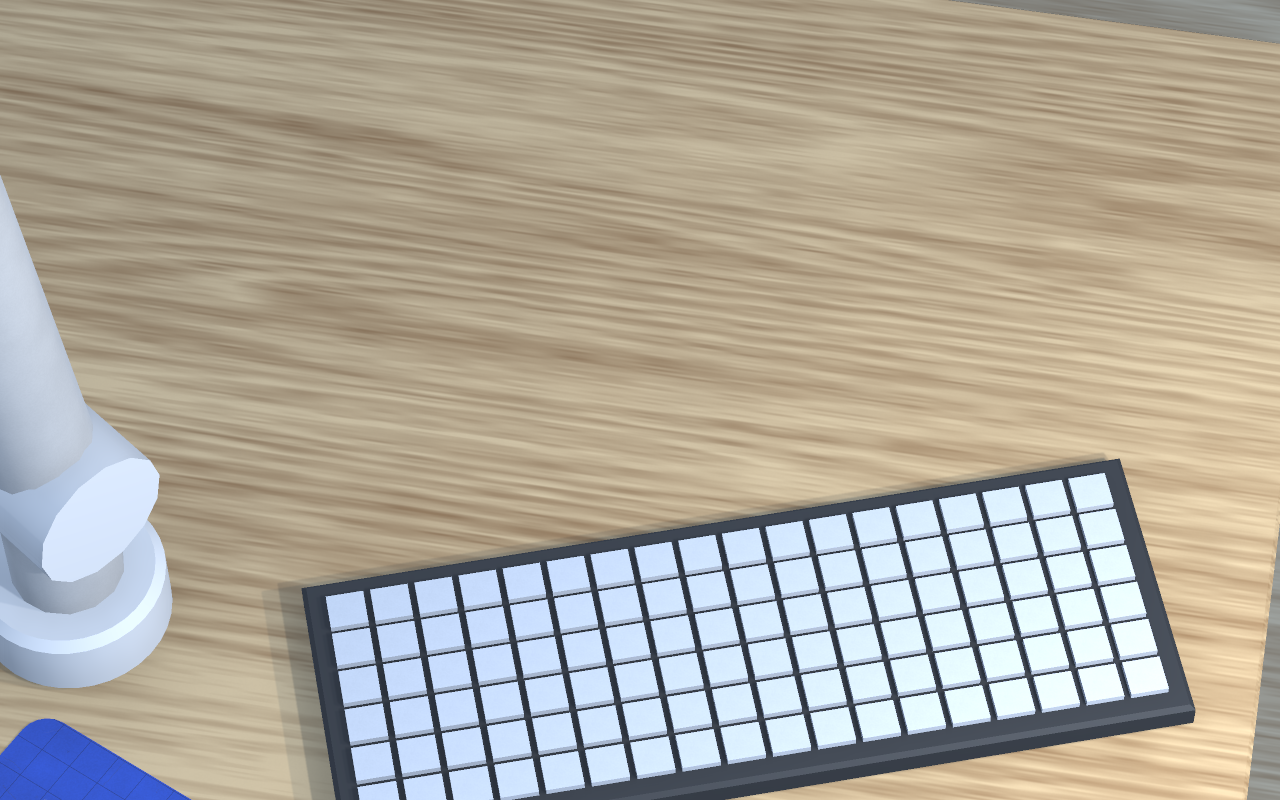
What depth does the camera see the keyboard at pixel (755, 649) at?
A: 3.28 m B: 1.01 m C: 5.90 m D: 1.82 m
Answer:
D
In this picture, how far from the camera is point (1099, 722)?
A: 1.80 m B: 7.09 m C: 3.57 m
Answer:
A
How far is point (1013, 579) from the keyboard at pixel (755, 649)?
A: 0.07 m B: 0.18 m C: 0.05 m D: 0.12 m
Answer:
D
